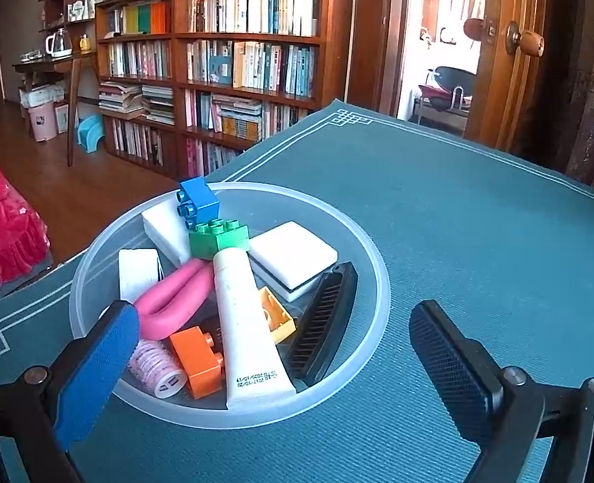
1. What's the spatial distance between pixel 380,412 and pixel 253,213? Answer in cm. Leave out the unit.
20
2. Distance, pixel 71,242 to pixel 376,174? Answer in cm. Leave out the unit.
139
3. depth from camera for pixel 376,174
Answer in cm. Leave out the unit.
41
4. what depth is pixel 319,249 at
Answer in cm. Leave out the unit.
25
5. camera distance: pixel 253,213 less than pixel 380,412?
no
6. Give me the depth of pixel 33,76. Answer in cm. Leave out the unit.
199
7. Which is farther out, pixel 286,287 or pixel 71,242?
pixel 71,242
